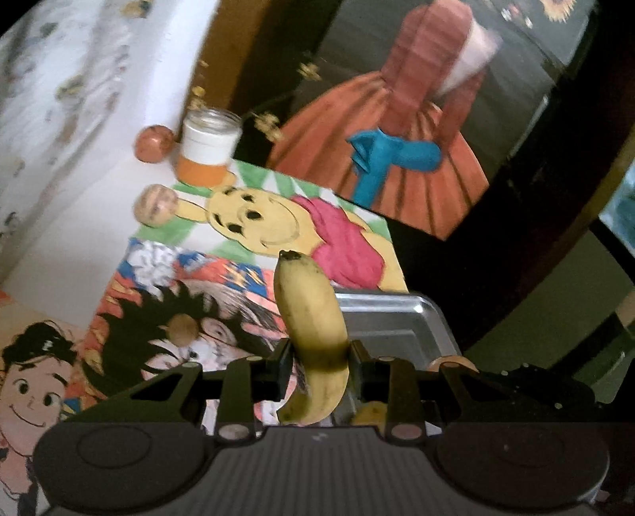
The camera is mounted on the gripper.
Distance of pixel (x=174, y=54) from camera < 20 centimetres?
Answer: No
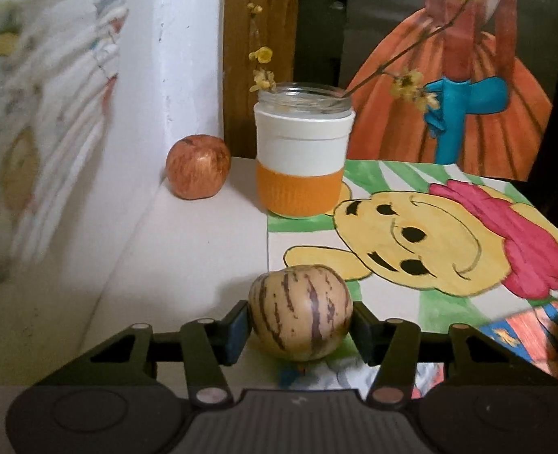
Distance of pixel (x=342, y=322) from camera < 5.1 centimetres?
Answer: No
